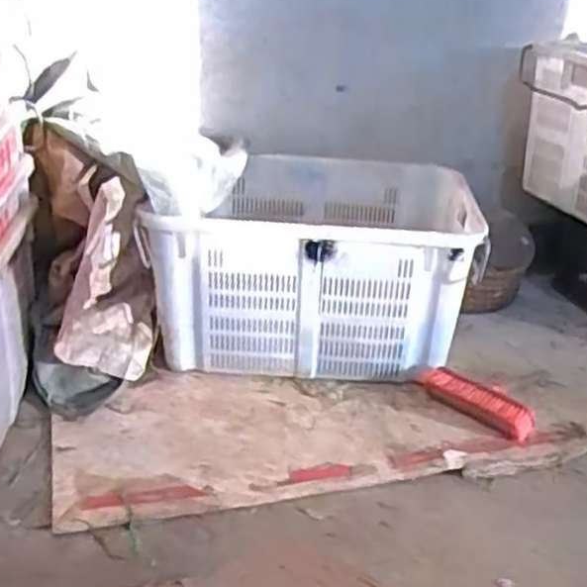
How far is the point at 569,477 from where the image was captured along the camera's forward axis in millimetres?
1377

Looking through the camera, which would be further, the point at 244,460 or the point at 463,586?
the point at 244,460

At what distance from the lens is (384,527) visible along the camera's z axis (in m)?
1.250

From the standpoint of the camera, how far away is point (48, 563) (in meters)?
1.174

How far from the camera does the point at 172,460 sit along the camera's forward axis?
1403 mm

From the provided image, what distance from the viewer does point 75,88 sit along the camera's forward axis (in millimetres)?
1749

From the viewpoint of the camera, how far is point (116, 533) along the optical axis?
4.007 ft

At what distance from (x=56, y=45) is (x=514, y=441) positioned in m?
1.284

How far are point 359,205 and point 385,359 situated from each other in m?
0.448

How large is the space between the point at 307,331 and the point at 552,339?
0.661 meters

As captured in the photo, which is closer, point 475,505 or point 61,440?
point 475,505

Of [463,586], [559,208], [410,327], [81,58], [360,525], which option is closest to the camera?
[463,586]

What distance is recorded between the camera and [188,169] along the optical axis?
1801 mm

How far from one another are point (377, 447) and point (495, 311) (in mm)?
722

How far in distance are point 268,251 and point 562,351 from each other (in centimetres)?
78.9

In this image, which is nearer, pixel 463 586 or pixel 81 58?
pixel 463 586

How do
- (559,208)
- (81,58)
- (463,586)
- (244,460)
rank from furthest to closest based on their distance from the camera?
1. (559,208)
2. (81,58)
3. (244,460)
4. (463,586)

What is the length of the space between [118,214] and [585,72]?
1.082m

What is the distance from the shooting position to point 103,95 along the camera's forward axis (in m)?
1.730

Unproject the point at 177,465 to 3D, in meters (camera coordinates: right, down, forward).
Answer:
(-0.210, 0.313, 1.383)

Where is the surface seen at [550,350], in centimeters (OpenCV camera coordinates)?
(62.0, 13.8, 181.8)

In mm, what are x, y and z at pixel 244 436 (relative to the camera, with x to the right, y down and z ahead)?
(-96, 276, 1472)

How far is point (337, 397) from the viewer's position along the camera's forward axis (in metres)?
1.621
